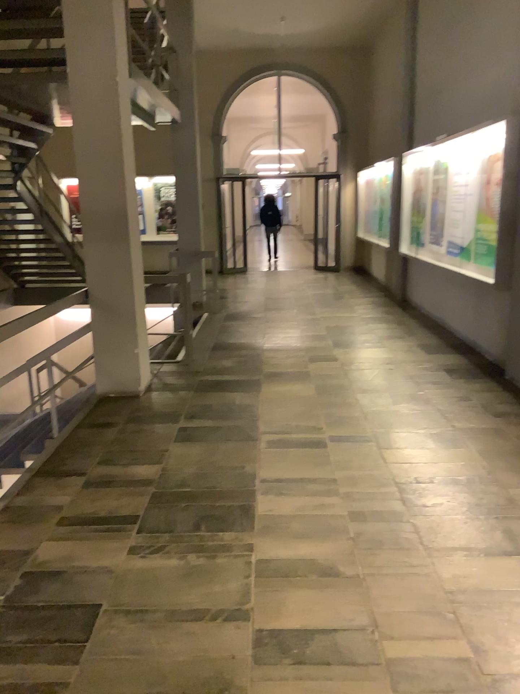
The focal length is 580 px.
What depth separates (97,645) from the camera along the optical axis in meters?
2.04

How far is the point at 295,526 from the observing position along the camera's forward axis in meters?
2.78

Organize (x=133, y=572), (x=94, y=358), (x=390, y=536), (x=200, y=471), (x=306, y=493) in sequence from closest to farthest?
(x=133, y=572) < (x=390, y=536) < (x=306, y=493) < (x=200, y=471) < (x=94, y=358)

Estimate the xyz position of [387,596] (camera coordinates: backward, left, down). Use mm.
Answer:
(-2256, -502, 1004)

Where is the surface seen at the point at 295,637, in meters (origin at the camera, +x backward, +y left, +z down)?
(-2.06, -0.13, 1.06)

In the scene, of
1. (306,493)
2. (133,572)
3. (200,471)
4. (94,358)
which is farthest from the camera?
(94,358)

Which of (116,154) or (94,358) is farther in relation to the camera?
(94,358)

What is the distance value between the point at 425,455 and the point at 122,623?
2093 millimetres

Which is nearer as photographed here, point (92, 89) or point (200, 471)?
point (200, 471)

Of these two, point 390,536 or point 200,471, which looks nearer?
point 390,536

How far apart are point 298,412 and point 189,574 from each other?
2.03 metres

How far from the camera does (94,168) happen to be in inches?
174

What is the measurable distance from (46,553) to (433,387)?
10.9ft

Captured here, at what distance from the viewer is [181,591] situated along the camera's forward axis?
231 centimetres

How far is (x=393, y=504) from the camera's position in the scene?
9.72 ft

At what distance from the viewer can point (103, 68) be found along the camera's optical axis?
4.25 metres

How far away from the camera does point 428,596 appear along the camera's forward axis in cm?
225

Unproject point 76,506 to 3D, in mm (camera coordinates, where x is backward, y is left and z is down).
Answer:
(-2992, 949, 868)

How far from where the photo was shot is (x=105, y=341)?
4723mm

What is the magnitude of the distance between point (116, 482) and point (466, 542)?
1859 mm

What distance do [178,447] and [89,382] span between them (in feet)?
4.47

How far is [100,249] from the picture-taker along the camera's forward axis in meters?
4.52

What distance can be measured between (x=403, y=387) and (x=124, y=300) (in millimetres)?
2399
